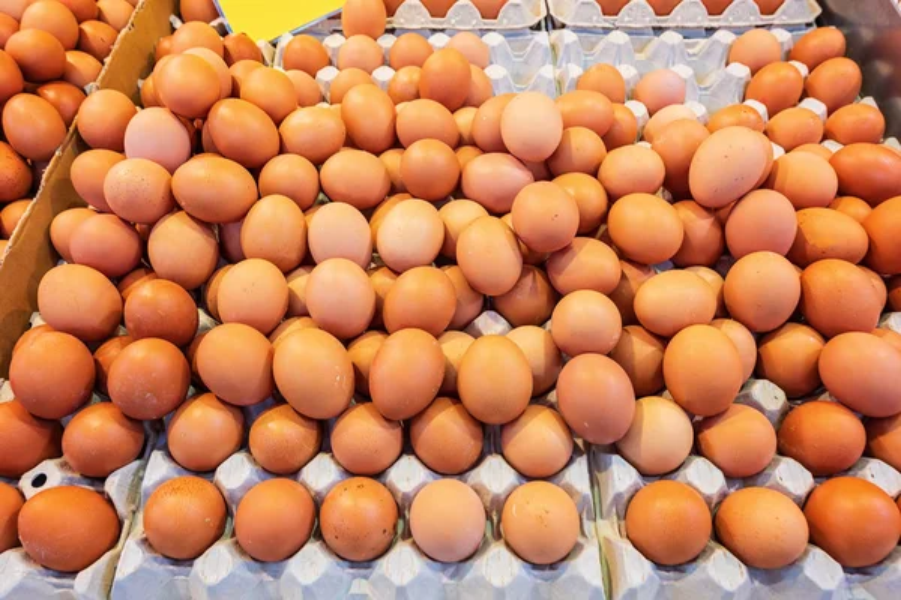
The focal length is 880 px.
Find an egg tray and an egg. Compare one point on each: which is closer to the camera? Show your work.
Egg tray: pixel (503, 66), depth: about 80.2 cm
Egg: pixel (68, 528), depth: about 52.0 cm
Compare the depths: 52.0 < 80.2
Closer: egg
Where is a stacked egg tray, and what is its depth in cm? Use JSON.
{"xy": [379, 572], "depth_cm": 51.9}
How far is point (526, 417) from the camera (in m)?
0.553
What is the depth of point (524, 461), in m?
0.545
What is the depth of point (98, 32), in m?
0.774
